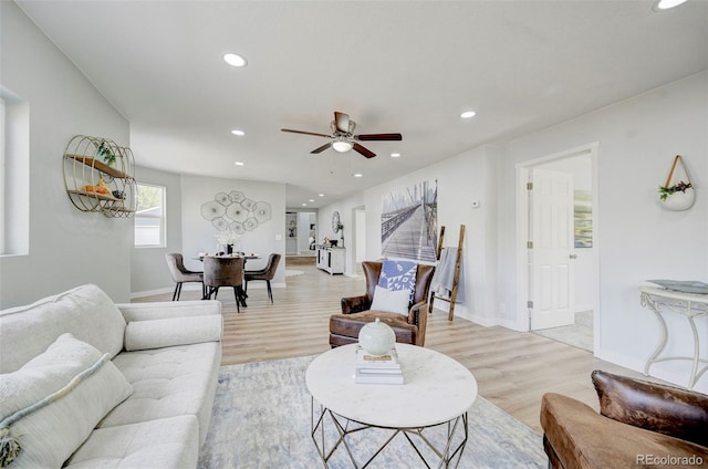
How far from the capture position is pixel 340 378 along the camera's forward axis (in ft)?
4.66

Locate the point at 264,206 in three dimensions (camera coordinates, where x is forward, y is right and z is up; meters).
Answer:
(6.61, -2.03, 0.64)

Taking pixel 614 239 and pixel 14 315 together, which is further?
pixel 614 239

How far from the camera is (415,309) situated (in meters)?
2.38

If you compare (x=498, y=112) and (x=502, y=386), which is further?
(x=498, y=112)

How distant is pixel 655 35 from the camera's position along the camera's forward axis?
1.79 meters

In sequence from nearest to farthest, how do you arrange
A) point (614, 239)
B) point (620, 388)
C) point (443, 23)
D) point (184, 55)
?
point (620, 388)
point (443, 23)
point (184, 55)
point (614, 239)

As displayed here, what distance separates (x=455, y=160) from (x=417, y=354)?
3449 mm

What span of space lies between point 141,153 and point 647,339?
6489 millimetres

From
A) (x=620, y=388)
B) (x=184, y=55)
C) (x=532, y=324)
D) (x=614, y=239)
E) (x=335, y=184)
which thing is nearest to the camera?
(x=620, y=388)

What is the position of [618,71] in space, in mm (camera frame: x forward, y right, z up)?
(2166, 1976, 1217)

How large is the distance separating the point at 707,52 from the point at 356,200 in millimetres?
6774

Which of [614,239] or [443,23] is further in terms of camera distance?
[614,239]

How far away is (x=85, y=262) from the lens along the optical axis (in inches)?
91.0

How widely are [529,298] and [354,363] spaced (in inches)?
121

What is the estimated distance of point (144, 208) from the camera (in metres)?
5.61

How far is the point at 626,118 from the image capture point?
2.64 meters

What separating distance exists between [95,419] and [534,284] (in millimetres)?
4197

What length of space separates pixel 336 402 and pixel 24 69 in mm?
2501

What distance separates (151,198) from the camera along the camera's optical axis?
5680 millimetres

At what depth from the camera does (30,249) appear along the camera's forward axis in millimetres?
1729

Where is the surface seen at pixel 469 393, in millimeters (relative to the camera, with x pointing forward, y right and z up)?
(1301, 518, -711)

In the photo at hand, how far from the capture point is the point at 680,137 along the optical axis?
7.62 feet
